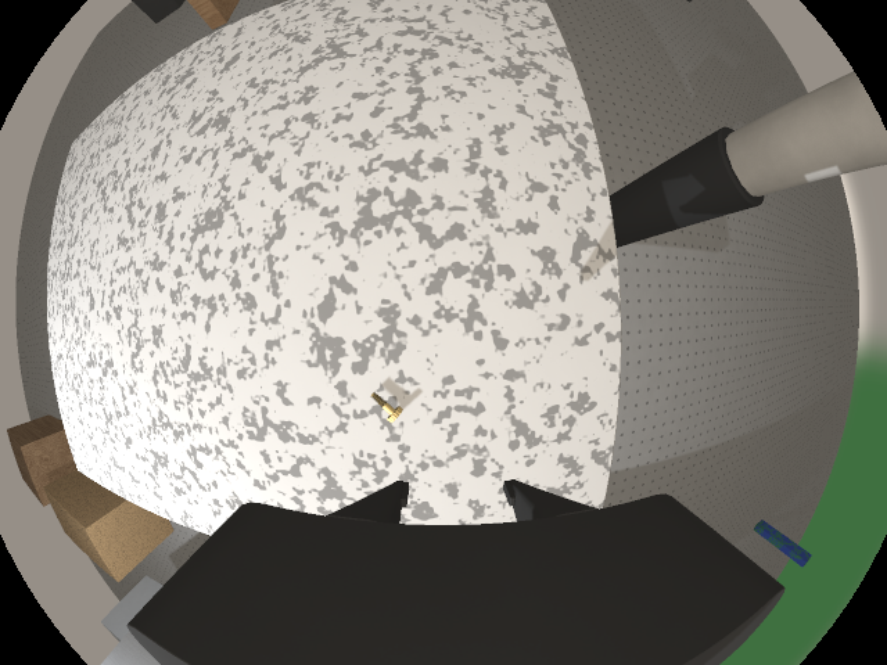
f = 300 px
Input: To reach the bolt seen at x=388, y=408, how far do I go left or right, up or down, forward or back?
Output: Left by 3.9 cm, up by 1.7 cm, forward by 6.5 cm
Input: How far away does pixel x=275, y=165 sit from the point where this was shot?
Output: ~18.0 cm
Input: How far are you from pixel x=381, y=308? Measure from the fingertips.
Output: ~11.6 cm
